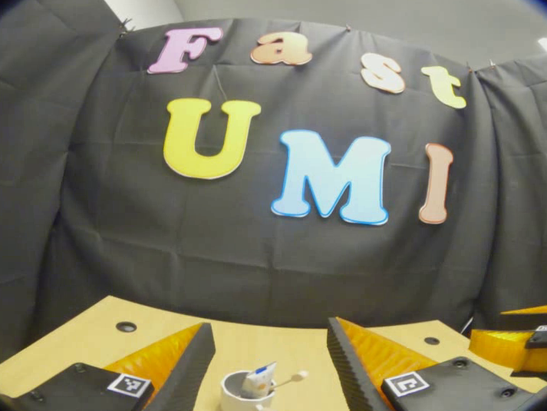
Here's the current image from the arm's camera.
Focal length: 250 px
Query: Please tell me the depth of point column 329, row 66 as seen from the camera. Answer in inches.
Result: Approximately 35.4 in.
Query: Along the viewing direction, how far away is the toothpaste seen at column 259, row 380? Answer in inches.
Result: Approximately 10.3 in.
Query: What distance is point column 271, row 202 from the camera at? Answer in inches.
Result: Approximately 32.9 in.
Query: Guess how far point column 269, row 327 is from the lens. Answer in inches.
Result: Approximately 27.1 in.
Query: Looking at this photo, what's the depth of point column 365, row 48? Answer in inches.
Result: Approximately 36.1 in.
Query: Tell me the distance from the viewpoint to point column 113, row 177. Answer in inches.
Result: Approximately 32.1 in.
